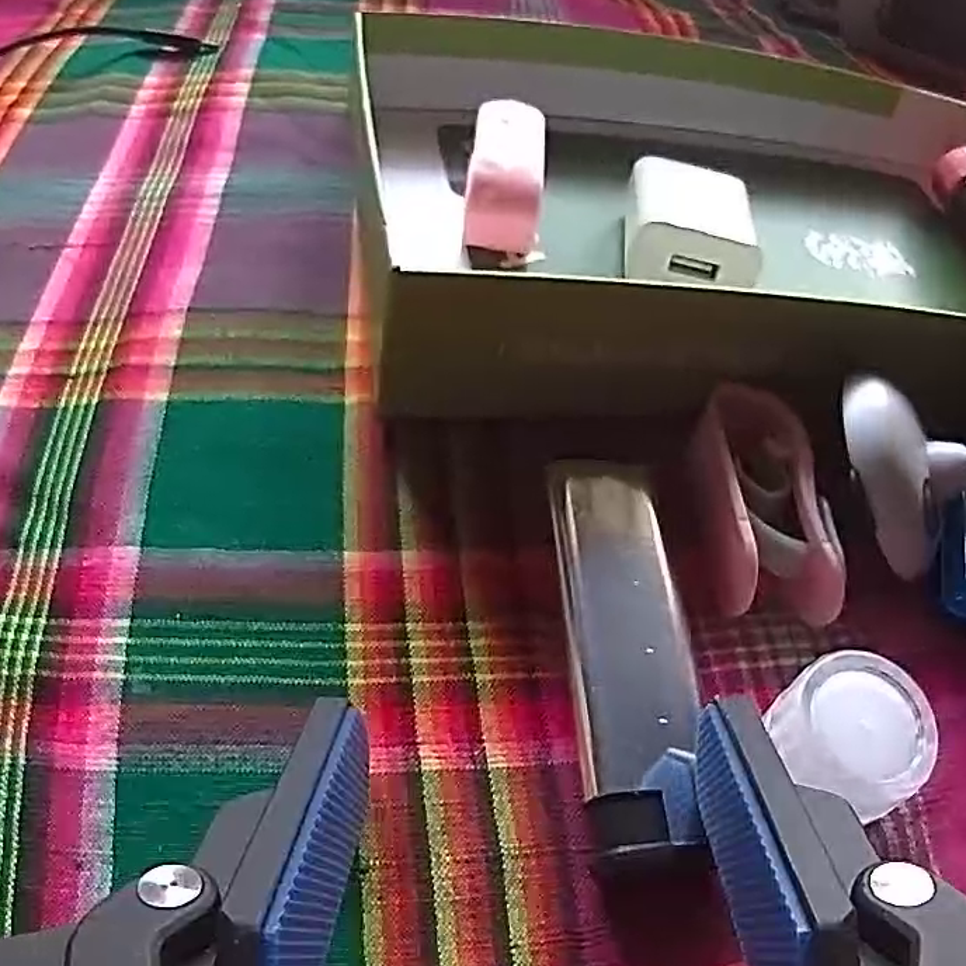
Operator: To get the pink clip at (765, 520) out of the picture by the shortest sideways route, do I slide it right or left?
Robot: Right.
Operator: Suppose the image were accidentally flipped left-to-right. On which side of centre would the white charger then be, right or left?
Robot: Left.
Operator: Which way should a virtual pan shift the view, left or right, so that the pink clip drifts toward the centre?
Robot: Right.
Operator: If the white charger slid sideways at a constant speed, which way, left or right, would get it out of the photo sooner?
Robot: Right.
